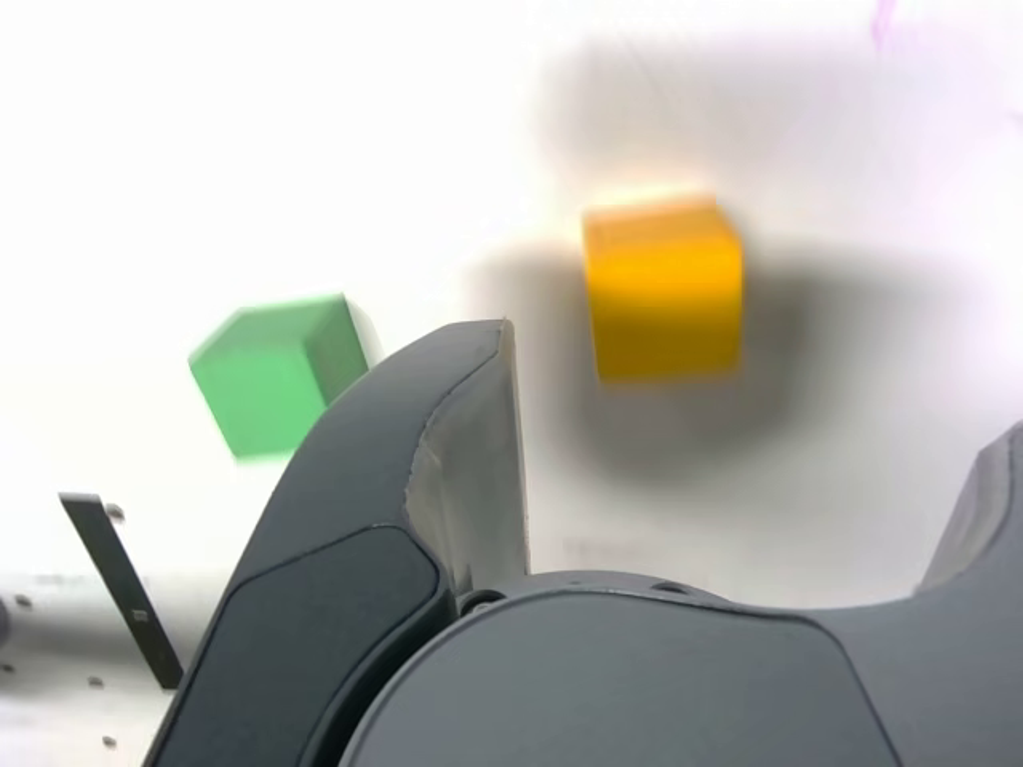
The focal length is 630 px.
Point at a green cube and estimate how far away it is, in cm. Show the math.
Pixel: (278, 363)
Edge pixels: (206, 400), (361, 349)
Size in the image = √((361 - 206)² + (400 - 349)²) = 163 px
Physical size ≈ 5.3 cm
Depth = focal length × physical size / size in the image = 630 × 5.3 / 163 = 20.5 cm
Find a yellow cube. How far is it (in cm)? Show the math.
Pixel: (665, 259)
Edge pixels: (589, 297), (742, 282)
Size in the image = √((742 - 589)² + (297 - 282)²) = 154 px
Physical size ≈ 4.0 cm
Depth = focal length × physical size / size in the image = 630 × 4.0 / 154 = 16.4 cm
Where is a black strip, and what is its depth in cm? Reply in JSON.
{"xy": [87, 512], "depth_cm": 28.5}
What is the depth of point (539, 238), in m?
0.201
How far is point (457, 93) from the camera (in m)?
0.180
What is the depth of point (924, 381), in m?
0.217
